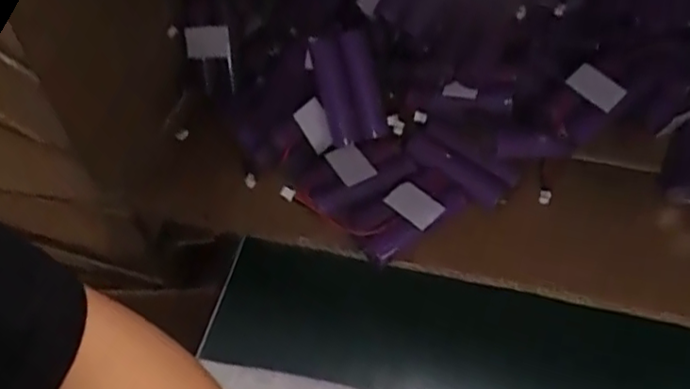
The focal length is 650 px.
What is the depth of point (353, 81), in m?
0.38
